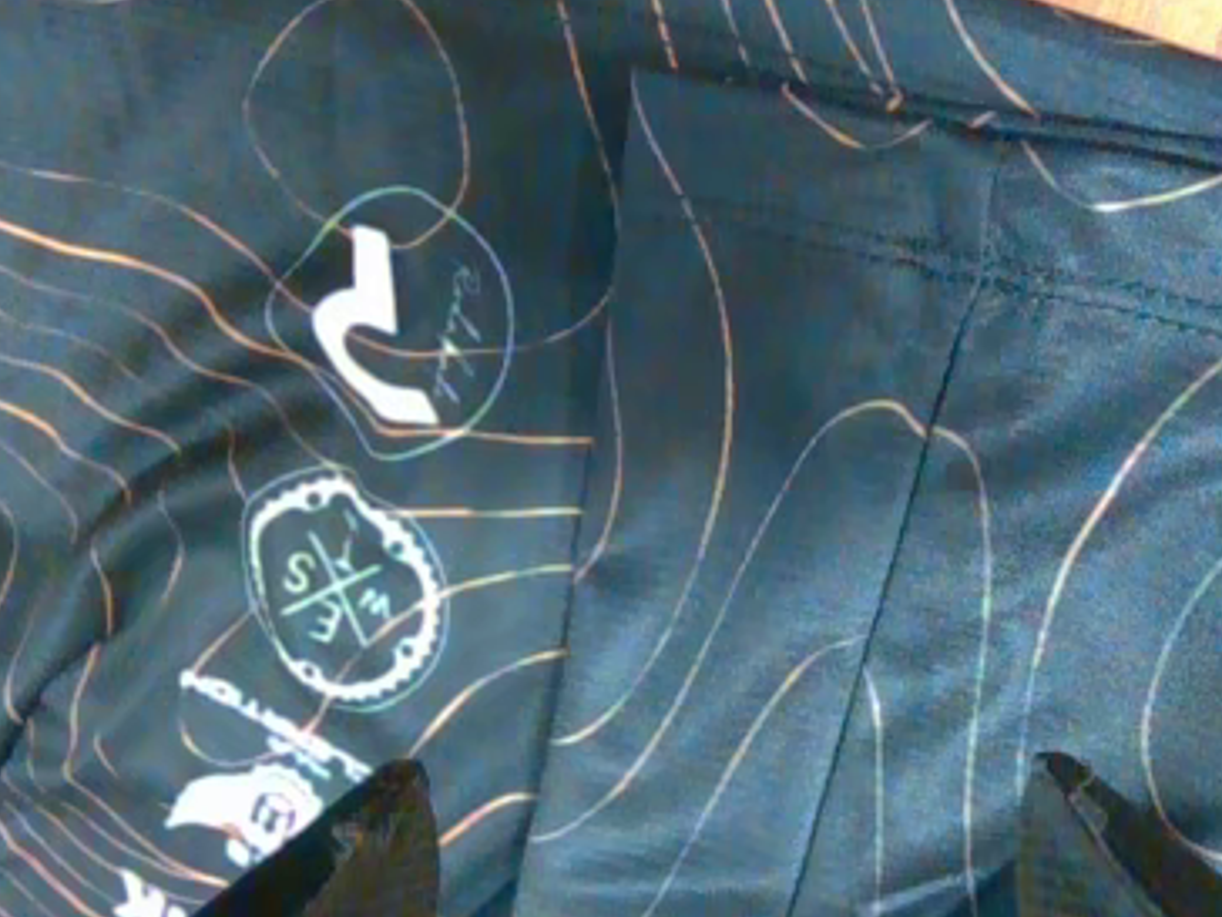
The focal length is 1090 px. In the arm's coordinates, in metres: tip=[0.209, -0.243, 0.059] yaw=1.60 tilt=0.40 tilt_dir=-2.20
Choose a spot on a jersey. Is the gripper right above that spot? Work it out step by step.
Jersey: at (1005, 485)
Where the gripper would land: (875, 599)
Gap right in the picture ≈ 0.018 m
Gap up in the picture ≈ 0.018 m
Picture right, in the arm's axes = (cos(yaw), sin(yaw)) = (cos(1.60), sin(1.60)) = (-0.029, 1.000)
Picture up, in the arm's axes = (-sin(yaw), cos(yaw)) = (-1.000, -0.029)
Move = gap right × picture right + gap up × picture up = 0.018 × (-0.029, 1.000) + 0.018 × (-1.000, -0.029) = (-0.019, 0.017) m
Goal = tip + move = (0.209, -0.243) + (-0.019, 0.017) = (0.190, -0.226) m
Distance to move = √((-0.019)² + 0.017²) = 0.025 m
Lined up (within 0.02 m)? 0.025 ≥ 0.02, so no
